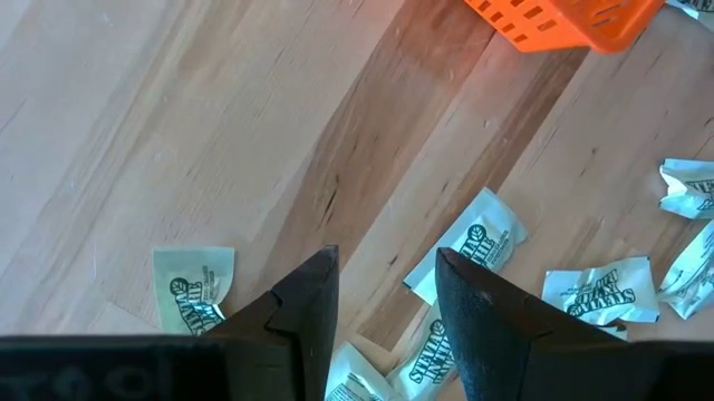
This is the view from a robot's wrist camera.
What's the approach distance from the fingertips to the Truvia sachet @ (x=687, y=174)?
8.0 centimetres
my fingertips and the orange bin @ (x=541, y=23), less than 6 centimetres apart? Answer yes or no.
no
how far to strafe and how far to raise or lower to aim at the Truvia sachet @ (x=687, y=174)
15.6 centimetres to the right, then 0.7 centimetres up
